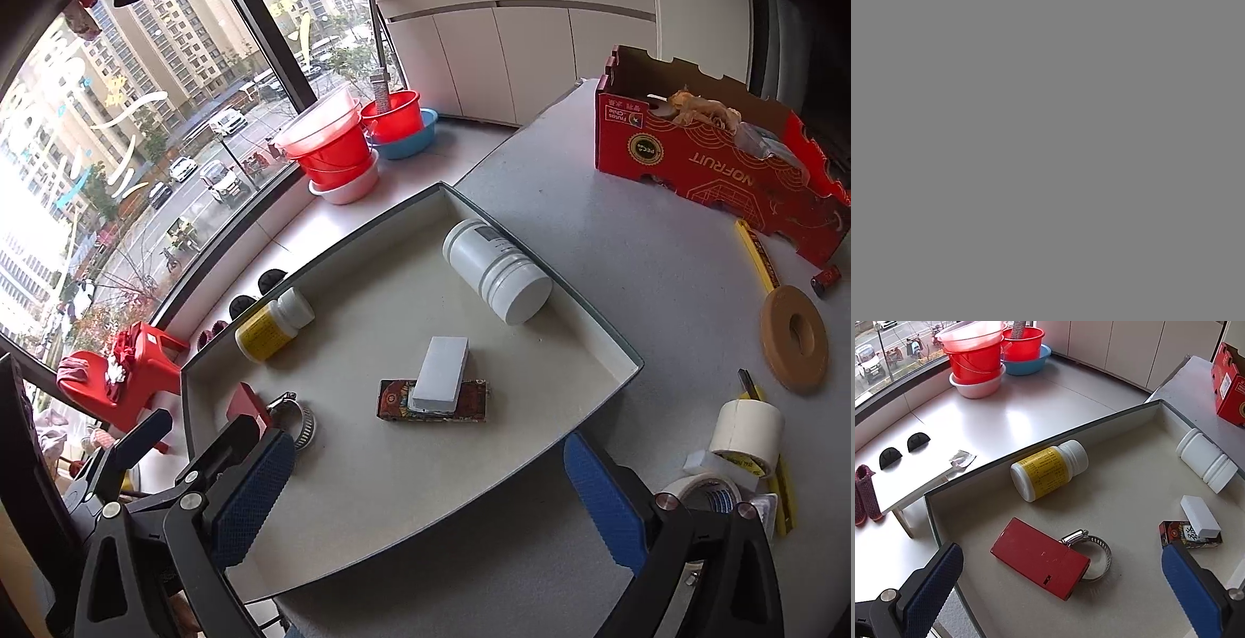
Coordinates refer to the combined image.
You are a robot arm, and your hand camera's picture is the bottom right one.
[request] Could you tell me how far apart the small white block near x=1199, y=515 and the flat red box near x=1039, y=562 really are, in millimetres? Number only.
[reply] 142
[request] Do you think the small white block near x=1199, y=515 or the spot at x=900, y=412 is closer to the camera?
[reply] small white block near x=1199, y=515
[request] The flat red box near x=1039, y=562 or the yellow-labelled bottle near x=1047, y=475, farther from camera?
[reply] yellow-labelled bottle
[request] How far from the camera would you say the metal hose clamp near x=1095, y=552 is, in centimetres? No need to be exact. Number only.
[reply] 18
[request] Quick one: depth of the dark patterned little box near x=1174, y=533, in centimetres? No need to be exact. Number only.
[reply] 18
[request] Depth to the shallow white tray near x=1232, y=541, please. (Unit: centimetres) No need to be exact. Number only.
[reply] 18
